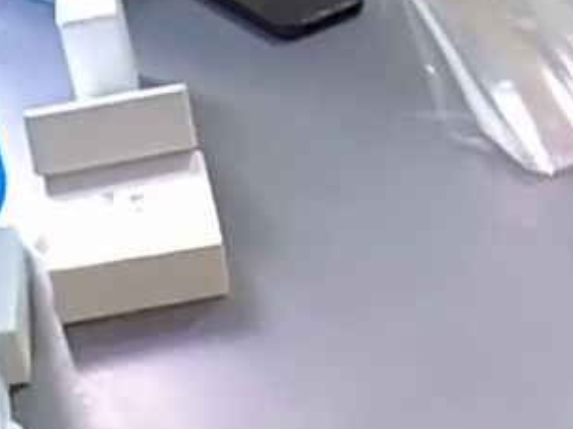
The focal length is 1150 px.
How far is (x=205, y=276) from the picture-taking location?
603 millimetres

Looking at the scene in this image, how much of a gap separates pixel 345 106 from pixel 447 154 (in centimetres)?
9.0

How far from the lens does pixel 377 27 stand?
0.86 m

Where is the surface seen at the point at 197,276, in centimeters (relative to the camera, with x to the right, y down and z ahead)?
(-4.7, 3.3, 60.3)

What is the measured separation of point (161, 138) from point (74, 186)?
0.184 ft

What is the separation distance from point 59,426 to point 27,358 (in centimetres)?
4.2

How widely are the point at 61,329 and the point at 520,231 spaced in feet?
0.85

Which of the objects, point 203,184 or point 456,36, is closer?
point 203,184

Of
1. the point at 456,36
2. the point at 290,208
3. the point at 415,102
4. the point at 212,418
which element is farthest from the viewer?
the point at 456,36

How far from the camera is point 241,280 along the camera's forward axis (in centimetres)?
63.2

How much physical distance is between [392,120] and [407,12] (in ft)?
0.53

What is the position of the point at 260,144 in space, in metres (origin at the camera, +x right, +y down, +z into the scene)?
(-0.017, -0.044, 0.727)

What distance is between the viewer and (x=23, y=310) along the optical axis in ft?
1.96

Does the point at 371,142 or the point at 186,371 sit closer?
the point at 186,371

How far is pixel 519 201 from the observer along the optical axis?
2.186 ft

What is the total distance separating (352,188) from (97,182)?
157mm

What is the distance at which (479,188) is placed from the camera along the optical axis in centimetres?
68.1

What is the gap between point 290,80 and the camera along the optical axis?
2.619 feet

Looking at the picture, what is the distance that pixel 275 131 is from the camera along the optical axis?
73.8 centimetres

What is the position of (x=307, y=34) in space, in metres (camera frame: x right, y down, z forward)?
(0.016, -0.135, 0.859)

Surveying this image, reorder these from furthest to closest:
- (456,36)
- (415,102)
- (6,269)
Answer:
(456,36)
(415,102)
(6,269)

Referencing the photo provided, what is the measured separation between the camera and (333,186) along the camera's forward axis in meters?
0.71

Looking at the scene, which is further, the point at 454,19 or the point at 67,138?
the point at 454,19
